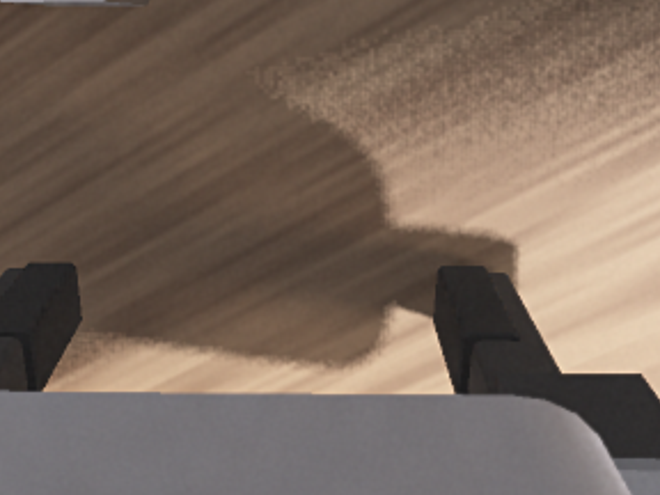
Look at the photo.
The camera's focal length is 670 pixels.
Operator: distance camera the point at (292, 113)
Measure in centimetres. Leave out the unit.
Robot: 14.5
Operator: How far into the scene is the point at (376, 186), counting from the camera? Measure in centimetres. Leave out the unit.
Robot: 14.8
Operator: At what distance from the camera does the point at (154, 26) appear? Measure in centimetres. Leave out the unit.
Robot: 14.4
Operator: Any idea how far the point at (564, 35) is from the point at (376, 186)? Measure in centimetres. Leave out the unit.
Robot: 5.0
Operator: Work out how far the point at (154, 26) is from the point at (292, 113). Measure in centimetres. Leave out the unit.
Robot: 3.7
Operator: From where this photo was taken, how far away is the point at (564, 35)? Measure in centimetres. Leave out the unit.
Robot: 13.2
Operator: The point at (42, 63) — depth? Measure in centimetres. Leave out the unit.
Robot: 15.1
